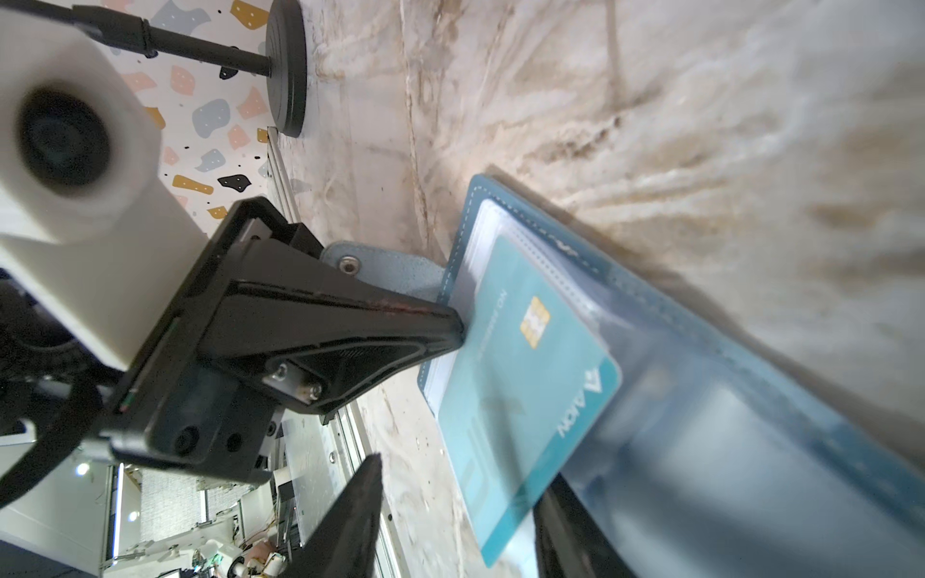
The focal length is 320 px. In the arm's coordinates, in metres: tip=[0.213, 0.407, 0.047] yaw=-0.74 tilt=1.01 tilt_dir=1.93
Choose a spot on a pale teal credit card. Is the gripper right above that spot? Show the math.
Pale teal credit card: at (505, 400)
Where the gripper would land: (487, 458)
Offset right in the image ≈ 0.007 m
Offset up in the image ≈ 0.020 m
Image right, in the arm's axes = (cos(yaw), sin(yaw)) = (cos(-0.74), sin(-0.74)) = (0.738, -0.674)
Image up, in the arm's axes = (-sin(yaw), cos(yaw)) = (0.674, 0.738)
Move = offset right · image right + offset up · image up = 0.007 · (0.738, -0.674) + 0.020 · (0.674, 0.738) = (0.019, 0.010) m
New position = tip + move = (0.213, 0.407) + (0.019, 0.010) = (0.232, 0.417) m
Length of the move = √(0.019² + 0.010²) = 0.021 m
Lined up (within 0.02 m)? 0.021 ≥ 0.02, so no
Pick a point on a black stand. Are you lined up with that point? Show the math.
Black stand: at (288, 65)
Where the gripper would land: (487, 458)
Offset right in the image ≈ -0.256 m
Offset up in the image ≈ 0.218 m
Image right, in the arm's axes = (cos(yaw), sin(yaw)) = (cos(-0.74), sin(-0.74)) = (0.738, -0.674)
Image up, in the arm's axes = (-sin(yaw), cos(yaw)) = (0.674, 0.738)
Move = offset right · image right + offset up · image up = -0.256 · (0.738, -0.674) + 0.218 · (0.674, 0.738) = (-0.042, 0.333) m
New position = tip + move = (0.213, 0.407) + (-0.042, 0.333) = (0.171, 0.740) m
Length of the move = √((-0.042)² + 0.333²) = 0.336 m
Lined up (within 0.02 m)? 0.336 ≥ 0.02, so no
